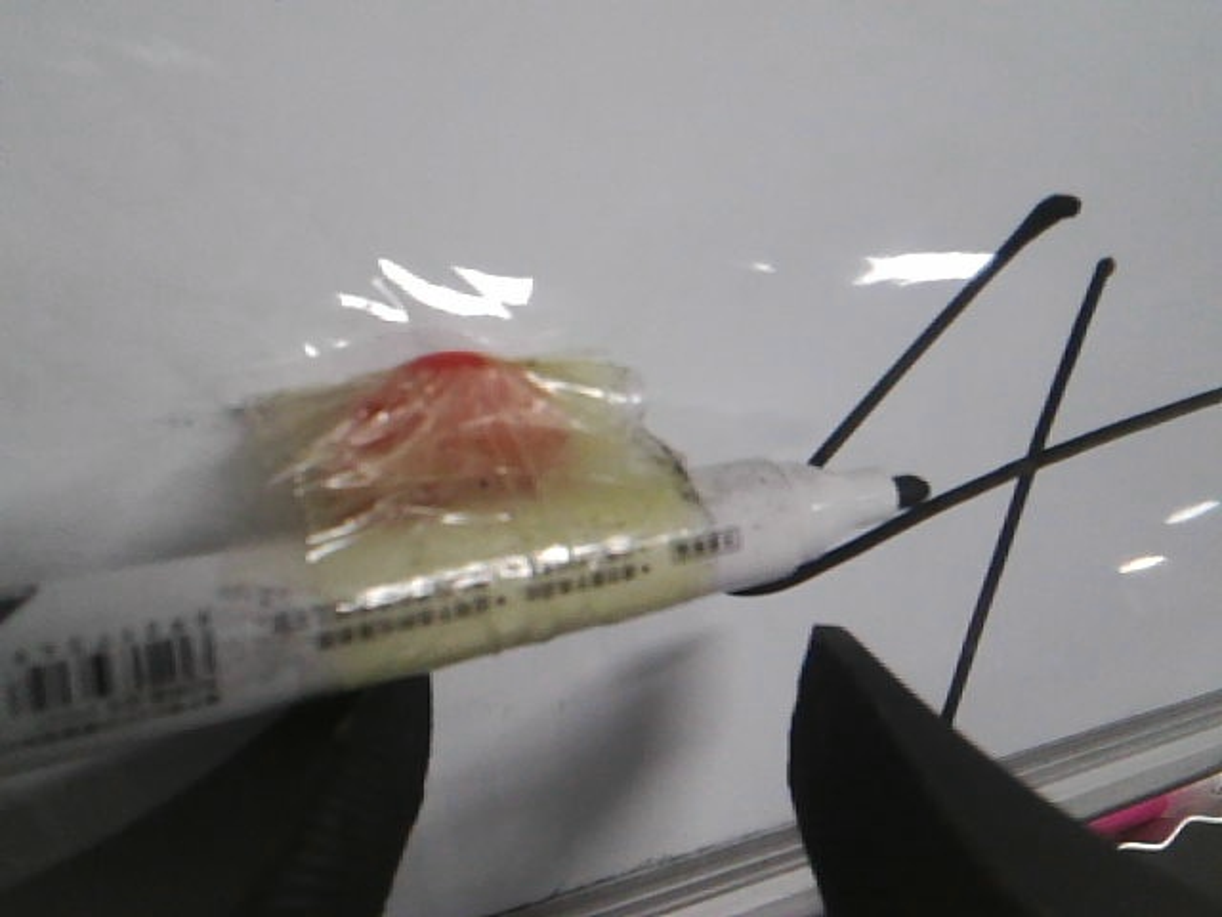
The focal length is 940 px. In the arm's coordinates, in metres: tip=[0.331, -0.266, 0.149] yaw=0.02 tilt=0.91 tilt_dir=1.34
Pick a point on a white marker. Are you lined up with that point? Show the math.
White marker: pixel (480, 575)
Where the gripper would land if lowered vertically: (558, 721)
Offset right in the picture ≈ -0.022 m
Offset up in the picture ≈ 0.003 m
Picture right, in the arm's axes = (cos(yaw), sin(yaw)) = (cos(0.02), sin(0.02)) = (1.000, 0.020)
Picture up, in the arm's axes = (-sin(yaw), cos(yaw)) = (-0.020, 1.000)
Move = offset right × picture right + offset up × picture up = -0.022 × (1.000, 0.020) + 0.003 × (-0.020, 1.000) = (-0.022, 0.003) m
Target = tip + move = (0.331, -0.266) + (-0.022, 0.003) = (0.309, -0.263) m
Length of the move = √((-0.022)² + 0.003²) = 0.022 m
Lined up (within 0.02 m)? 0.022 ≥ 0.02, so no
